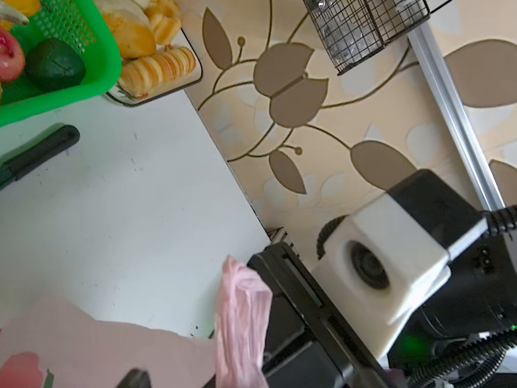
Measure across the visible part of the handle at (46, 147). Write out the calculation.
True span ≈ 9.9 cm
Opposite edges: (10, 171), (76, 129)
Apparent span = √((76 − 10)² + (171 − 129)²) = 78 px
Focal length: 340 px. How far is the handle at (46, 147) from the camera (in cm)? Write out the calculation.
Distance from the camera = focal length × true span / apparent span = 340 × 9.9 / 78 = 43.2 cm
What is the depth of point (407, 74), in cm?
56.8
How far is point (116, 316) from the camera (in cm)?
45.2
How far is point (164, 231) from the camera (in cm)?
54.9
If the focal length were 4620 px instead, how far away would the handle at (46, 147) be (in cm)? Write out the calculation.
Distance from the camera = focal length × true span / apparent span = 4620 × 9.9 / 78 = 586.4 cm
